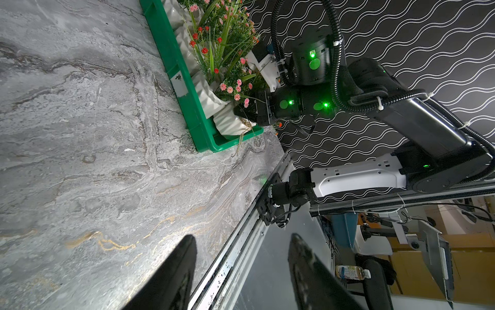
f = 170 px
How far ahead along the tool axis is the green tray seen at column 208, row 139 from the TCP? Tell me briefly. It's 247 millimetres.
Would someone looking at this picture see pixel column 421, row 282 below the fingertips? Yes.
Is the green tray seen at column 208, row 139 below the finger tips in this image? No.
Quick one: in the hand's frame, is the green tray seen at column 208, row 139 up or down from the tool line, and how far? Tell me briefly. The gripper should go 53 millimetres down.
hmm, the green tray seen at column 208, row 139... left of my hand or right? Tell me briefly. Left, no doubt.
